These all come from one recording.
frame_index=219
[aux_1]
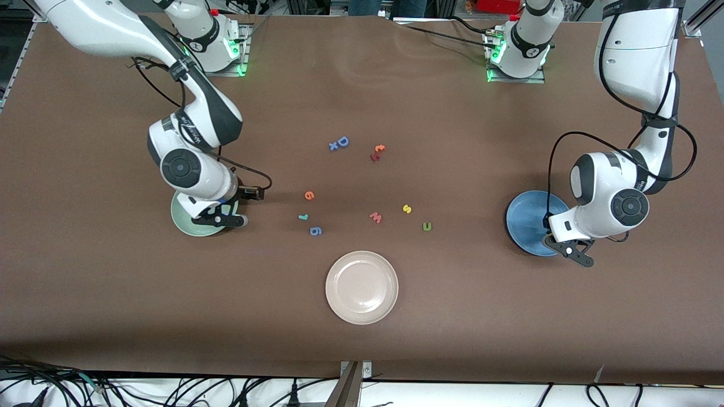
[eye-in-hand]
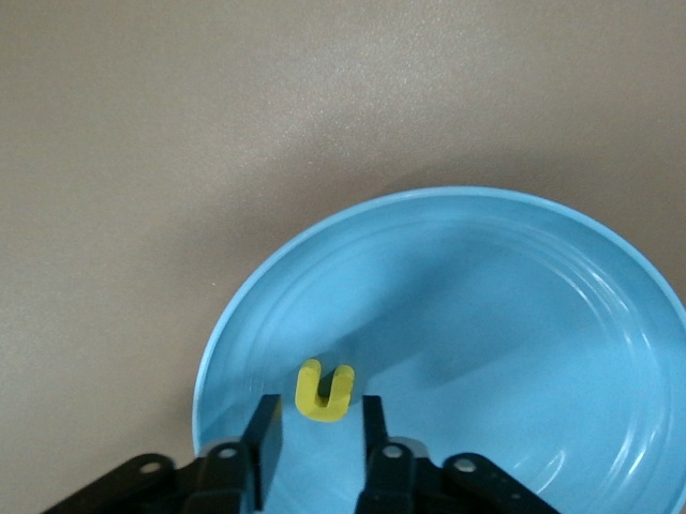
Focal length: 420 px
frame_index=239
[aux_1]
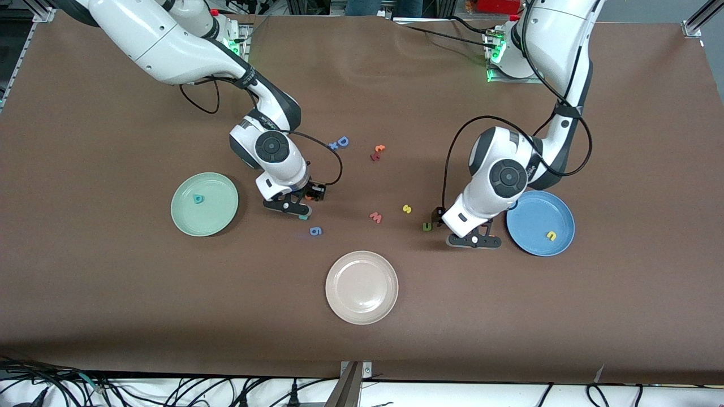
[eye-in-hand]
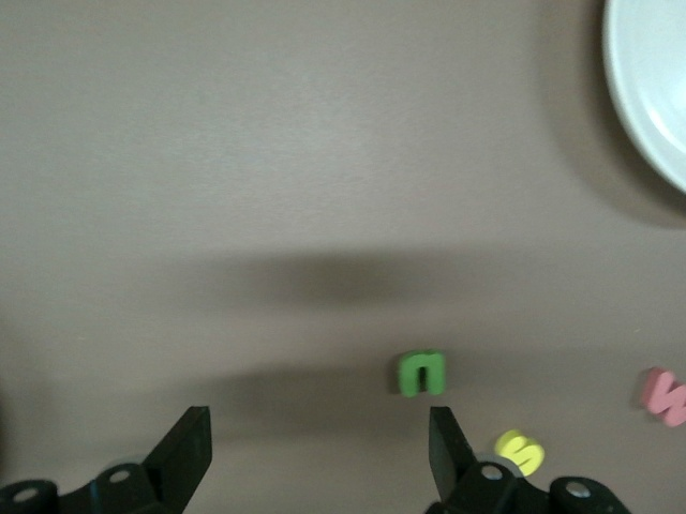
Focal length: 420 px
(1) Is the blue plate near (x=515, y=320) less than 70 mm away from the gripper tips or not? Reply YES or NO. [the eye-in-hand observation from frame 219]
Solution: NO.
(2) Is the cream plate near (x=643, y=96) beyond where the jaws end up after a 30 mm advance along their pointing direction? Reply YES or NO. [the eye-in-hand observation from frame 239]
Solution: YES.
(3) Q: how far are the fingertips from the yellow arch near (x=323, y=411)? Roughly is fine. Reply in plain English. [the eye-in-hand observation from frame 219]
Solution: Something like 7 mm.
